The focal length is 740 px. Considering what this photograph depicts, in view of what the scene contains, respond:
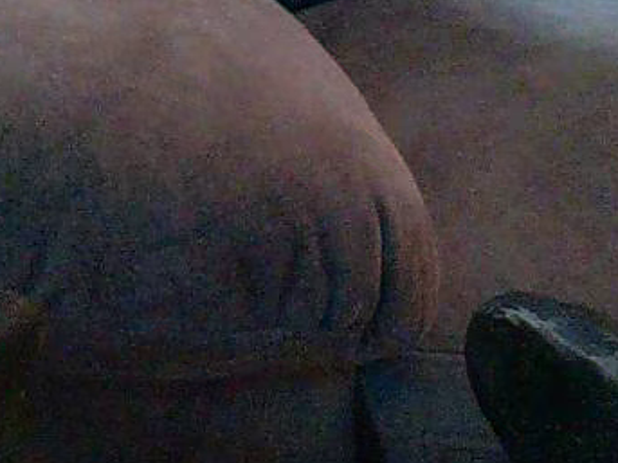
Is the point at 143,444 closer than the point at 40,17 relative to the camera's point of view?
No

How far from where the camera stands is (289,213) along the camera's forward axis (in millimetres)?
241

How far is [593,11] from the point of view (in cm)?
56.1

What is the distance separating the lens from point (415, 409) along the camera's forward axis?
335 millimetres

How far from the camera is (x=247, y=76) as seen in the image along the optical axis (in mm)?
268

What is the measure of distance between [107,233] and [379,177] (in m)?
0.11

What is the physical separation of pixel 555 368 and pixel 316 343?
181mm

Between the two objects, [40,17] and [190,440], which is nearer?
[40,17]

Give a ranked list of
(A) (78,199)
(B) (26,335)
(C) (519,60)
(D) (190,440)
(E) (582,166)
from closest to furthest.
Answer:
(B) (26,335) < (A) (78,199) < (D) (190,440) < (E) (582,166) < (C) (519,60)

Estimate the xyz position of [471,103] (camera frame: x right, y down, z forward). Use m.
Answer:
(0.096, -0.076, 0.461)

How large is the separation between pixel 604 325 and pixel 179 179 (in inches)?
6.34

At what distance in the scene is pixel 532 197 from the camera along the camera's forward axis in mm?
389

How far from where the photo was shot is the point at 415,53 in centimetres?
54.1

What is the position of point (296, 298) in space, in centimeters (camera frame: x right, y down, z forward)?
(-0.5, 2.3, 24.7)

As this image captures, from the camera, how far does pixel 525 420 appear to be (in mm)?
93

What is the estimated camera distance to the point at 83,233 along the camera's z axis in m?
0.22

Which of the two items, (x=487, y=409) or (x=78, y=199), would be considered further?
(x=78, y=199)

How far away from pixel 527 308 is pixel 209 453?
255 mm

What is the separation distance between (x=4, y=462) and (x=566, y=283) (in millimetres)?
314

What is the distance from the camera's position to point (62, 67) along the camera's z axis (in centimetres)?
23.4

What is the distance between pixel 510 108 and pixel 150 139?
281 mm

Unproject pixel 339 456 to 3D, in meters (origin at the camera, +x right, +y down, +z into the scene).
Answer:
(0.014, 0.106, 0.343)

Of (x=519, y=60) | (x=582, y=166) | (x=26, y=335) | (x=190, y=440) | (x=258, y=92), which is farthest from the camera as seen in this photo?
(x=519, y=60)
